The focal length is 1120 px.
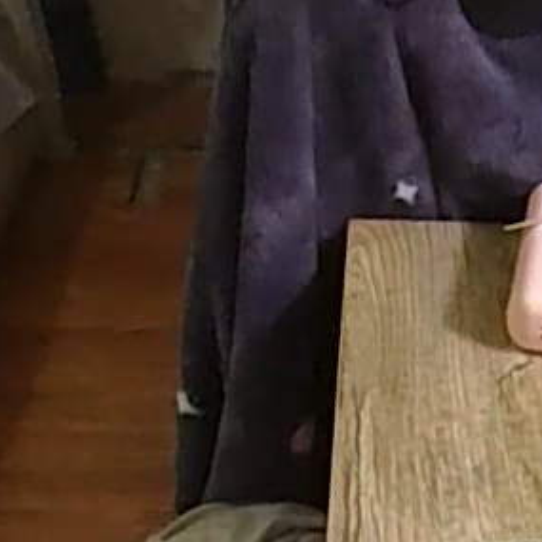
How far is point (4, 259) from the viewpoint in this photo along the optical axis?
1.66 metres

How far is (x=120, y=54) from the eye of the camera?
2164 millimetres

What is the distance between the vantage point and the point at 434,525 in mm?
468

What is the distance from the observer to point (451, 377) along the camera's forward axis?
53.6 cm

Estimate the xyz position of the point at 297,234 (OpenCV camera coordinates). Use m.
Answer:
(0.015, -0.019, 0.609)

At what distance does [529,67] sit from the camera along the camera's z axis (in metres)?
0.56

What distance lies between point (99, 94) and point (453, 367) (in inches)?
66.55

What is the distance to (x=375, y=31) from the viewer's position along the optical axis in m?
0.55

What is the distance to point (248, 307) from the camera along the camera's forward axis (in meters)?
0.61

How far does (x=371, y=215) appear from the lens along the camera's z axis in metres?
0.63

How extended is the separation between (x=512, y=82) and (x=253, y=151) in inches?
5.34

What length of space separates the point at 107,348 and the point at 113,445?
0.16 meters

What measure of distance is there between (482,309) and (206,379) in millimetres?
206

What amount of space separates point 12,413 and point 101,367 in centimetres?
15.7

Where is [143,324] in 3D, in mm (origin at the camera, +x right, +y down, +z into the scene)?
(-191, 82, 1706)

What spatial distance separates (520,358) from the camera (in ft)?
1.78

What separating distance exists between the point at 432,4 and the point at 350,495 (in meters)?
0.24

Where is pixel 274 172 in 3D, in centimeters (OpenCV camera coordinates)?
(0.2, -5.1, 59.1)
